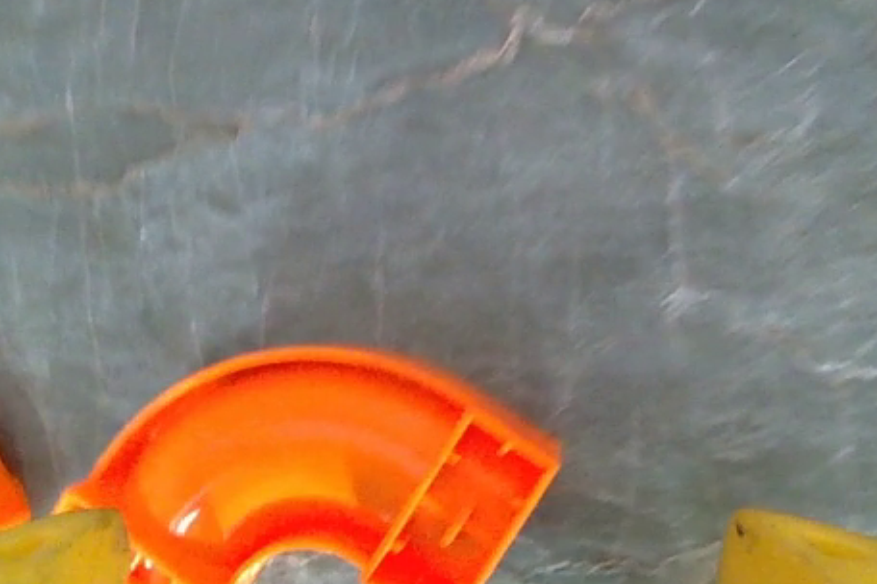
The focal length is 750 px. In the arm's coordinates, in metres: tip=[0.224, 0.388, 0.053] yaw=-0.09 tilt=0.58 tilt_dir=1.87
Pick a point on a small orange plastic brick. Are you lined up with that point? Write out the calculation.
Small orange plastic brick: pixel (366, 458)
Going straight down, the gripper lands at: (456, 510)
Error right in the picture ≈ -0.015 m
Error up in the picture ≈ 0.007 m
Picture right, in the arm's axes = (cos(yaw), sin(yaw)) = (cos(-0.09), sin(-0.09)) = (0.996, -0.090)
Picture up, in the arm's axes = (-sin(yaw), cos(yaw)) = (0.090, 0.996)
Move = error right × picture right + error up × picture up = -0.015 × (0.996, -0.090) + 0.007 × (0.090, 0.996) = (-0.014, 0.008) m
Target = tip + move = (0.224, 0.388) + (-0.014, 0.008) = (0.210, 0.396) m
Distance to move = √((-0.014)² + 0.008²) = 0.016 m
Lined up (within 0.02 m)? 0.016 < 0.02, so yes
